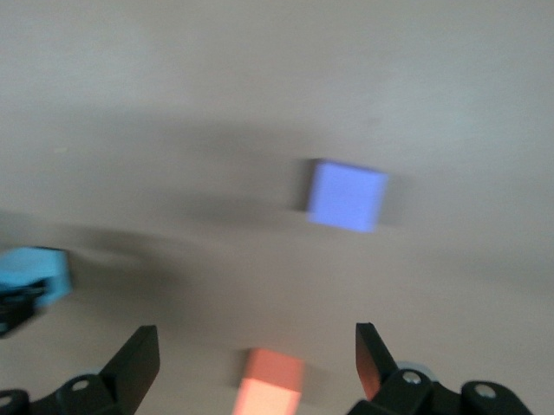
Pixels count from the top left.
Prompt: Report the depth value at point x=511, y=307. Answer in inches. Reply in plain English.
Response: From the lens, point x=511, y=307 is about 15.6 inches away.

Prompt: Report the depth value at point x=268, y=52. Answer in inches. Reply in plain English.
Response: From the lens, point x=268, y=52 is about 14.3 inches away.

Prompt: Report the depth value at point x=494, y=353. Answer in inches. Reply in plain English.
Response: From the lens, point x=494, y=353 is about 16.3 inches away.

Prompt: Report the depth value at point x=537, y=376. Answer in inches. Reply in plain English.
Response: From the lens, point x=537, y=376 is about 16.3 inches away.

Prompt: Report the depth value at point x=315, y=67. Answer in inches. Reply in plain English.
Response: From the lens, point x=315, y=67 is about 14.2 inches away.

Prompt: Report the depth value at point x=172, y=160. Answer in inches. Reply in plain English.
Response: From the lens, point x=172, y=160 is about 16.0 inches away.

